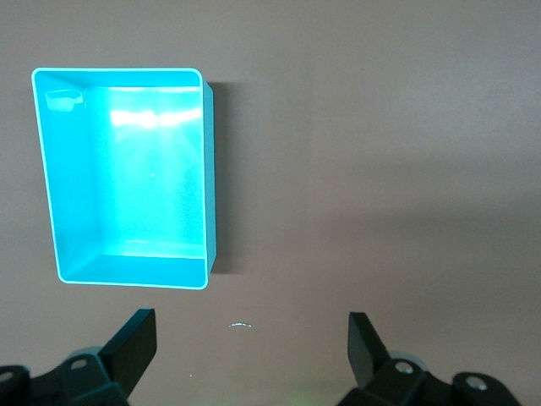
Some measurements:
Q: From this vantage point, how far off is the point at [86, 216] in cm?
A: 56.6
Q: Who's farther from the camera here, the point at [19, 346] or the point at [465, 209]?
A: point at [19, 346]
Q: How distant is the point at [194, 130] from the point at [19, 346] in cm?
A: 57.4
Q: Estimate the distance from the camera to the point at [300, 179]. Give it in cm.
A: 56.0
